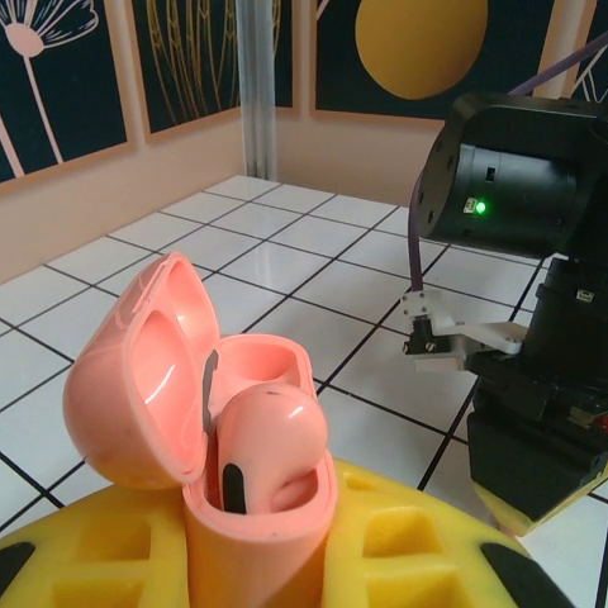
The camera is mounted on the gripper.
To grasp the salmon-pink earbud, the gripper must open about 0.6 in.
